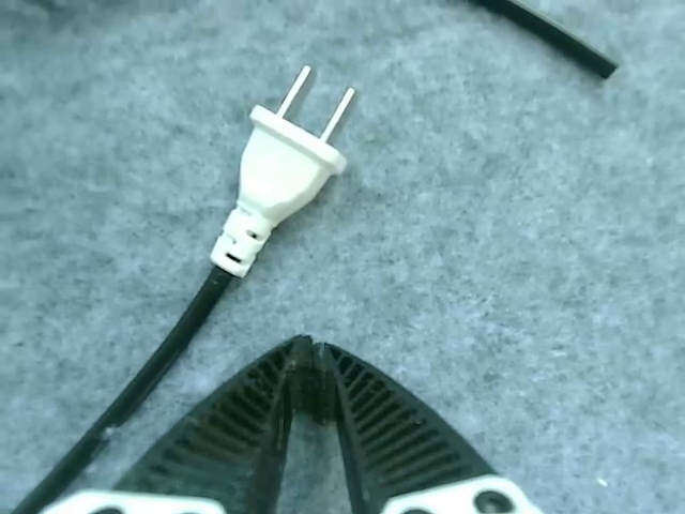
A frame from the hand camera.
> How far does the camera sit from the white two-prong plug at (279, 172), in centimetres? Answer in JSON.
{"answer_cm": 11.4}
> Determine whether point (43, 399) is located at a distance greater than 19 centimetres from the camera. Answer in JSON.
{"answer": false}
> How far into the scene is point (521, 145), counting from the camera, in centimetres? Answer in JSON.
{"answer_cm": 12.9}
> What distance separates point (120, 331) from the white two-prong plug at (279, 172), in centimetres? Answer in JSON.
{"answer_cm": 5.7}
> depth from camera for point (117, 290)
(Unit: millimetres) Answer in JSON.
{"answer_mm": 122}
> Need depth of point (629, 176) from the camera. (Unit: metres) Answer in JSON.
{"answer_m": 0.129}
